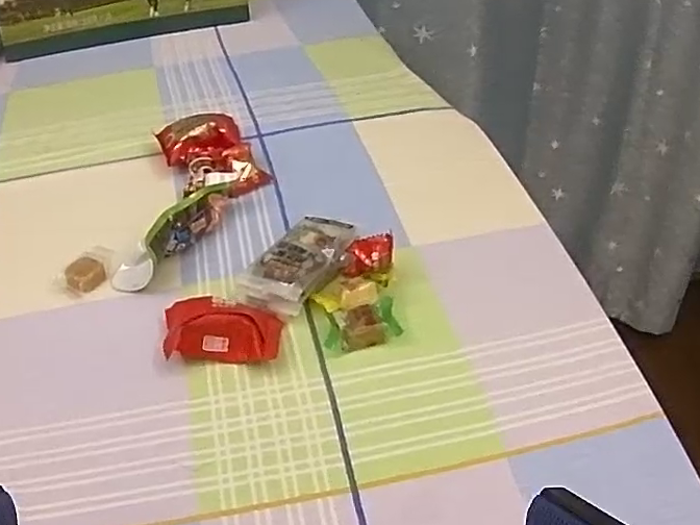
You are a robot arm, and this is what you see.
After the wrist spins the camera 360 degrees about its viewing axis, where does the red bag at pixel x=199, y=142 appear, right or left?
left

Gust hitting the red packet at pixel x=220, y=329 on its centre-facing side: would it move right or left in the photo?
left

